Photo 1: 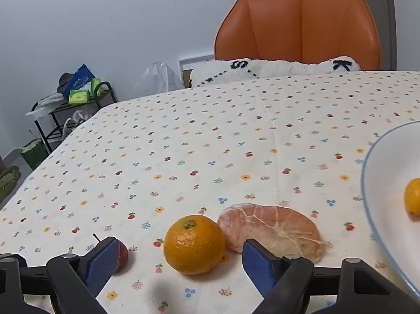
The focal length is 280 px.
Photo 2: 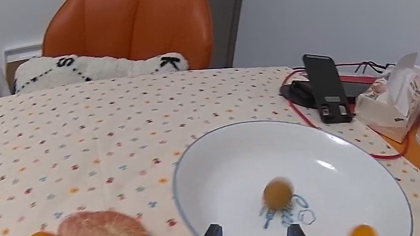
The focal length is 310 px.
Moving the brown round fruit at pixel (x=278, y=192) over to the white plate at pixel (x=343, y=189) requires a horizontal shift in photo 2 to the right.
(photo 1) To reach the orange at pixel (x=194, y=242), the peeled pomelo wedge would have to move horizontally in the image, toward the left.
